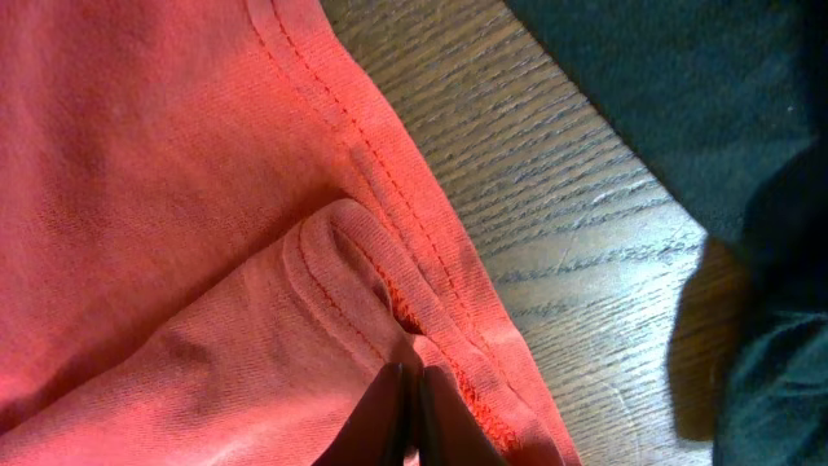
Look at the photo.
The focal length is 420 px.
In the gripper's frame of reference, is the dark garment near (696,70) up or down from the jaws' axis, and how much, in millimetres?
up: 65

How far must I push the gripper forward so the fingertips line up with the dark garment near (696,70), in millimetres? Digits only.
24

Give me the side offset to the dark garment near (696,70), measured from the fingertips. In millimetres, please.
right: 61

